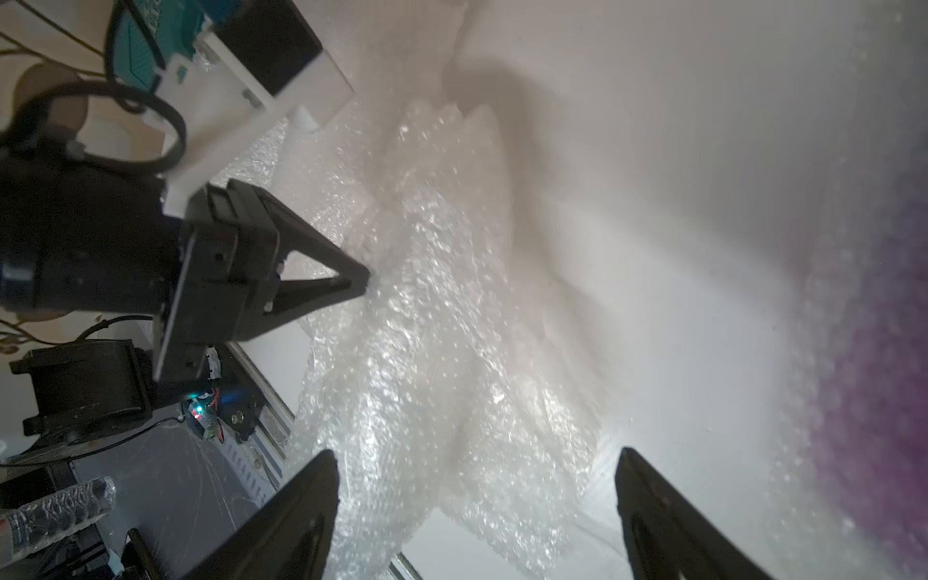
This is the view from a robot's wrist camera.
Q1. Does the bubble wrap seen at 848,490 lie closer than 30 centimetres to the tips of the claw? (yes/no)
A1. Yes

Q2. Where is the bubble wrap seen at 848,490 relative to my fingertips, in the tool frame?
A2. Right by 18.9 centimetres; down by 6.8 centimetres; forward by 4.1 centimetres

